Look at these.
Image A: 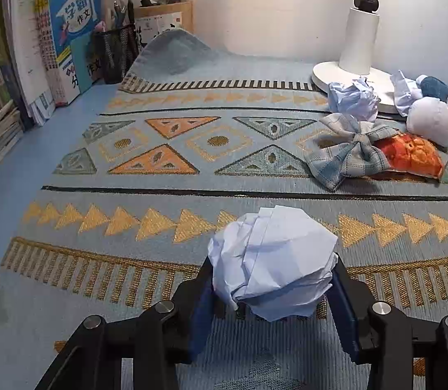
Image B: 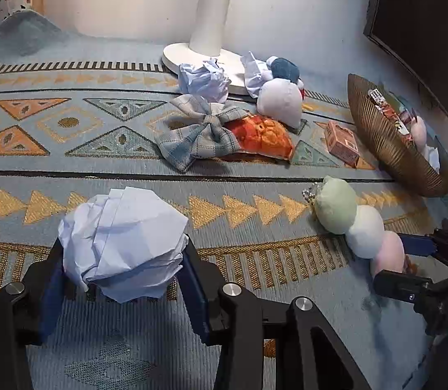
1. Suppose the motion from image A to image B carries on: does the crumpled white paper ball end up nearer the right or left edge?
left
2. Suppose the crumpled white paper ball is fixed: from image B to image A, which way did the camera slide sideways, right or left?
left
